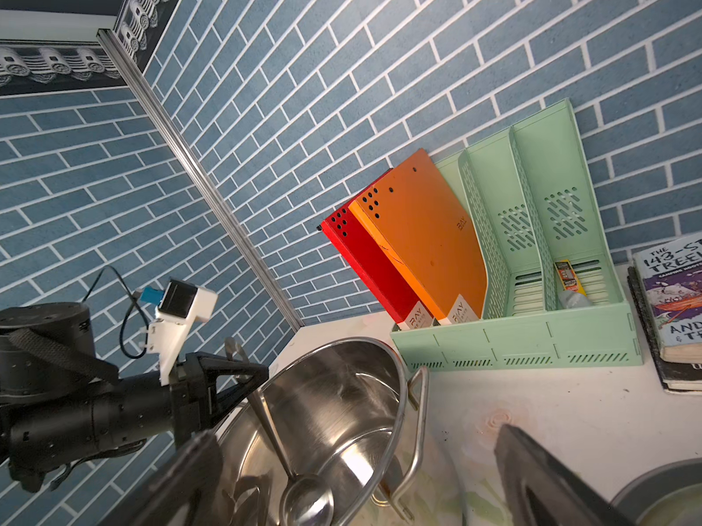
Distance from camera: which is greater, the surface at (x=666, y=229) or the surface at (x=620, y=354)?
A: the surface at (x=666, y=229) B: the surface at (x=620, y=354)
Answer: A
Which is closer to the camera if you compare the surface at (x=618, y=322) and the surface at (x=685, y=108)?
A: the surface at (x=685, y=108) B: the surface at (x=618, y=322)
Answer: B
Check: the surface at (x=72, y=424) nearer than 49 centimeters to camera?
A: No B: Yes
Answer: B
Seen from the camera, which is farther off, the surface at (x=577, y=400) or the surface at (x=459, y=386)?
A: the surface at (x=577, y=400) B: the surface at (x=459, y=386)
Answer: B
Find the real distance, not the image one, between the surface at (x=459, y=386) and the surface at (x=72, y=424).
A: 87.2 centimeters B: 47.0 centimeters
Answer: B
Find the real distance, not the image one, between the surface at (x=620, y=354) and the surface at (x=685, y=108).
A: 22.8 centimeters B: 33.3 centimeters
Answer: B
